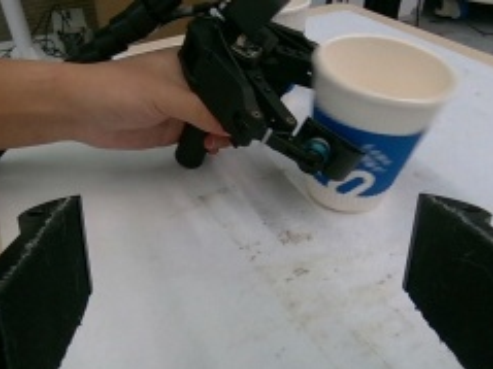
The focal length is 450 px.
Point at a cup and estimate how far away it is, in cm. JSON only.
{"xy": [380, 104], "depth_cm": 23.6}
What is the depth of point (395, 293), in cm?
25.2
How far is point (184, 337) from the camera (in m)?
0.240
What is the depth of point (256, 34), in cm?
27.7
